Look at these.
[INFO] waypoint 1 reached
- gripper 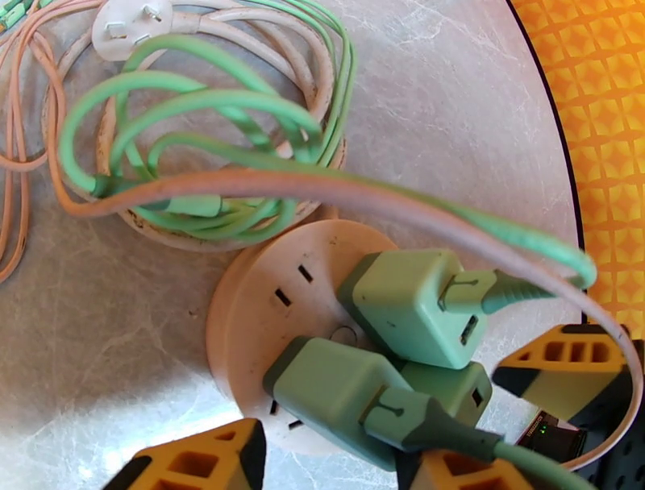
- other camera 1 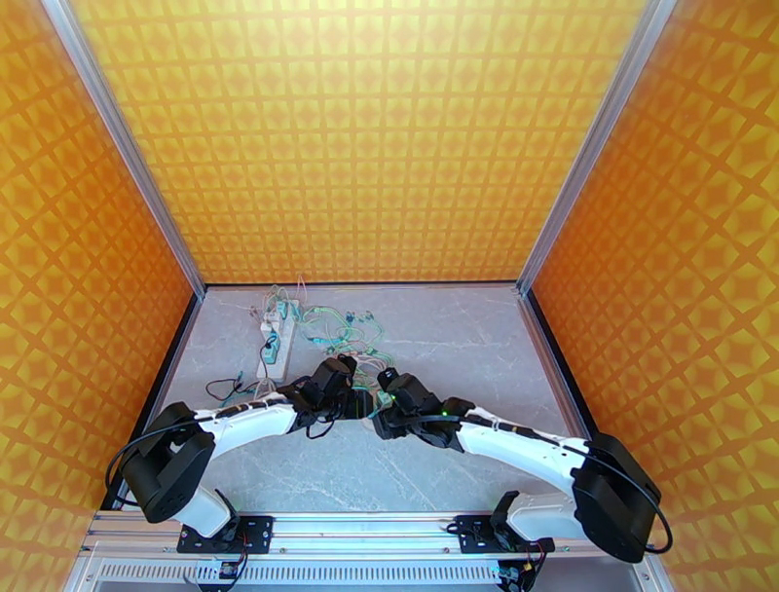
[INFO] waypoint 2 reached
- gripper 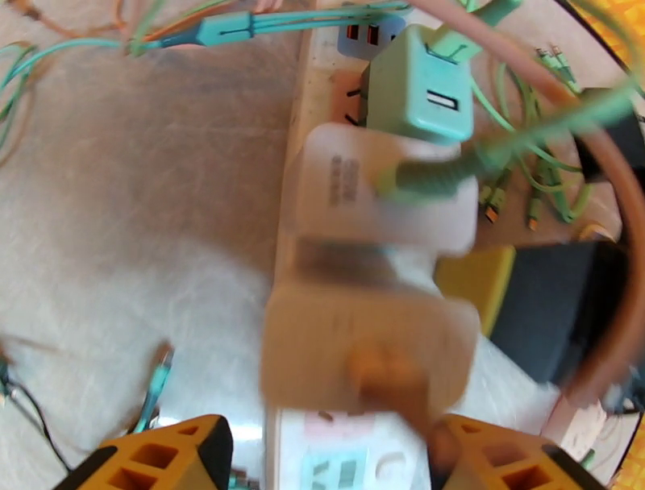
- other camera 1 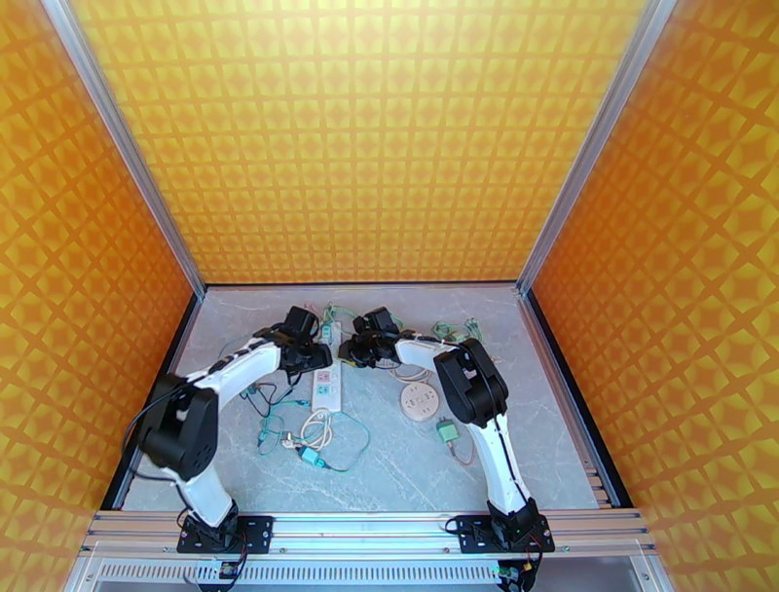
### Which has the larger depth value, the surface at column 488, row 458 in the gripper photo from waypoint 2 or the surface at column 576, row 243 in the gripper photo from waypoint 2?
surface at column 576, row 243 in the gripper photo from waypoint 2

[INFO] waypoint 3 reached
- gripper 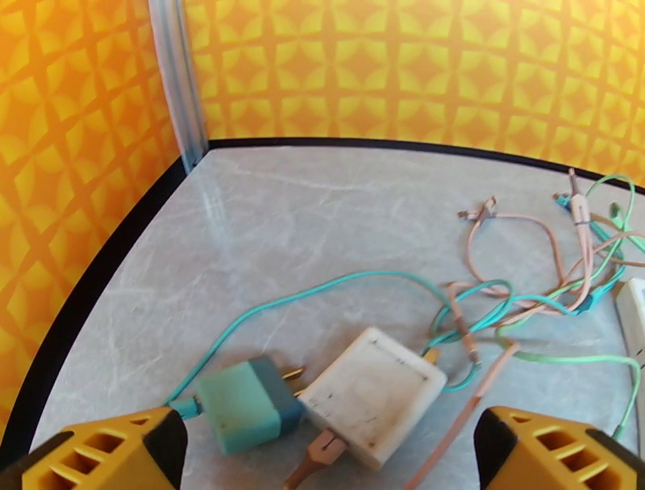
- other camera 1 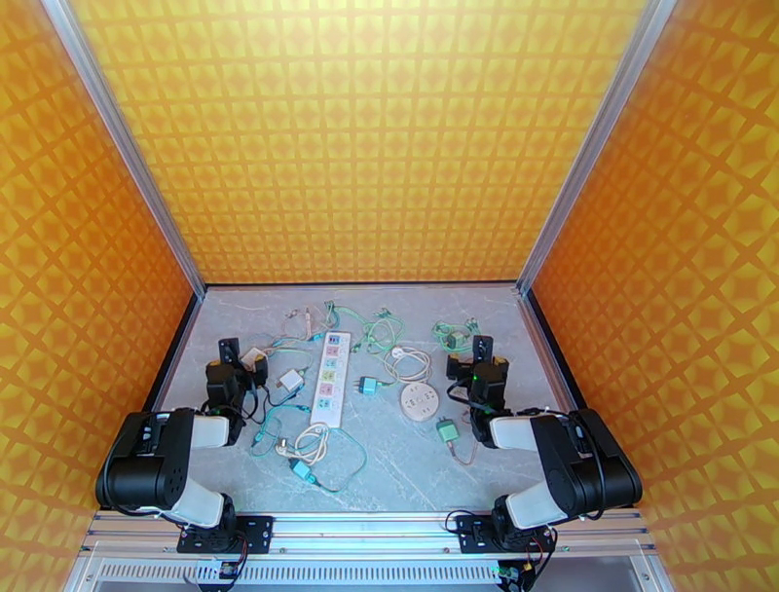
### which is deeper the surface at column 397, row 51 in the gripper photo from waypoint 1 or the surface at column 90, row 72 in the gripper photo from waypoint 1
surface at column 397, row 51 in the gripper photo from waypoint 1

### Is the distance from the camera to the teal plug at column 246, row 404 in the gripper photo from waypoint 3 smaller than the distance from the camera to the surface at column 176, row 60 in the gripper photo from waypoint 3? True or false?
True.

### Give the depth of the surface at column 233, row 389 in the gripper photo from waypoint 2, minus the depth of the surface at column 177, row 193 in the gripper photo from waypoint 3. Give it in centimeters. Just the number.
-19.4

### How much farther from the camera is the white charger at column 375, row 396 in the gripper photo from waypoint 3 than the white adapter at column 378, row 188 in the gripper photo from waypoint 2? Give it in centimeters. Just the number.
7.4

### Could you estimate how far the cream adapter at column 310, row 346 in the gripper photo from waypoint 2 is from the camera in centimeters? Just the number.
7.4

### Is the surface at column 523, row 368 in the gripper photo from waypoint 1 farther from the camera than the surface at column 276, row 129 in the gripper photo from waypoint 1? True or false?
False.

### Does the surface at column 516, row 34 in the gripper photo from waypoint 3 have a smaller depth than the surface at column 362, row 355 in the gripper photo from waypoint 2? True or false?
False.

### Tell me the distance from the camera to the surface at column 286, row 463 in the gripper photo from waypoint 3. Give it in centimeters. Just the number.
15.3

